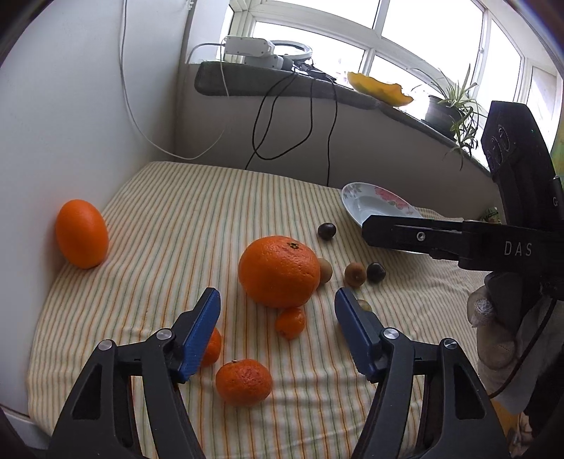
Q1. Determine if the dark small fruit at x=328, y=230 sits right or left of the striped cloth at x=183, y=224 in the picture.
A1. Right

Q2. Which way, left or right, should the floral plate at x=363, y=200 be dragged across the image to reach the striped cloth at x=183, y=224?
A2. Left

Q3. Given a 200 mm finger opening, is the large orange at x=279, y=268 too wide? True or false?
A3. False

Q4. The striped cloth at x=183, y=224 doesn't move. Which way, right or left, does the large orange at x=279, y=268 need to travel in the image to reach it?
A4. Left

Q5. In comparison to the large orange at x=279, y=268, how is the floral plate at x=363, y=200 placed relative to the camera: closer or farther?
A5. Farther

Q6. Imagine the robot picked up the striped cloth at x=183, y=224 and placed it at the large orange at x=279, y=268. Would it have moved the object closer to the camera or farther from the camera?
A6. Closer

Q7. What depth direction, closer to the camera or farther from it, takes the dark small fruit at x=328, y=230 to the large orange at x=279, y=268?
A7. Closer

